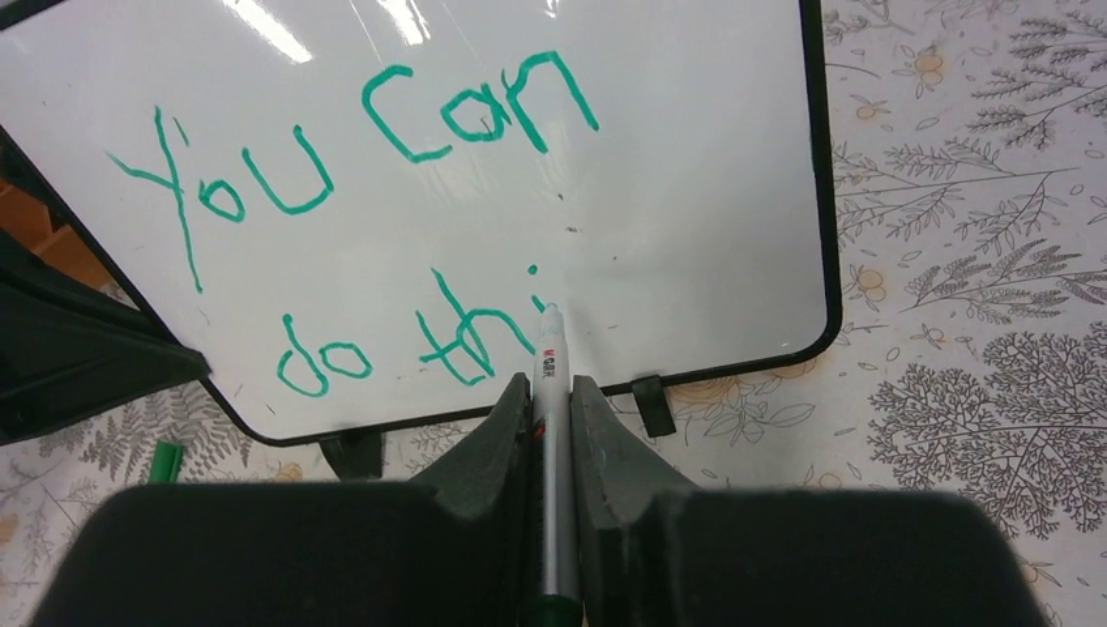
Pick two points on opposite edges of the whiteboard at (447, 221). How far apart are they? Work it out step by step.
Real size ~ 30.1 cm
Edges: (80, 221), (830, 221)
Size in pixels = 830 - 80 = 750 px
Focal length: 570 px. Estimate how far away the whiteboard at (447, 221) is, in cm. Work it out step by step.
Depth = focal length * real size / size in pixels = 570 * 30.1 / 750 = 22.9 cm
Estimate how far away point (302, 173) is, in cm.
21.2
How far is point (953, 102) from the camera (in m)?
0.285
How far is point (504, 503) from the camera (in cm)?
7.1
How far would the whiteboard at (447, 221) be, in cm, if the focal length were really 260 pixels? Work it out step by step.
Depth = focal length * real size / size in pixels = 260 * 30.1 / 750 = 10.4 cm
